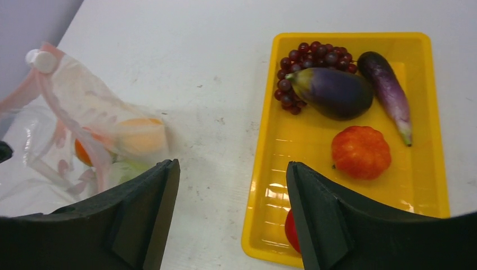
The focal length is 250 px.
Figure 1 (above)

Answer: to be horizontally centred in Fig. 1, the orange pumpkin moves left.
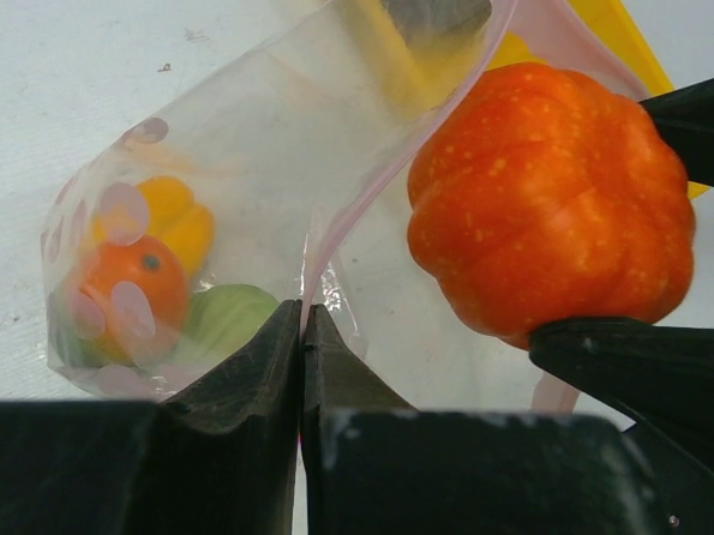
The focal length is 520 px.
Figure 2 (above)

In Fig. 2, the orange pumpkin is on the right.
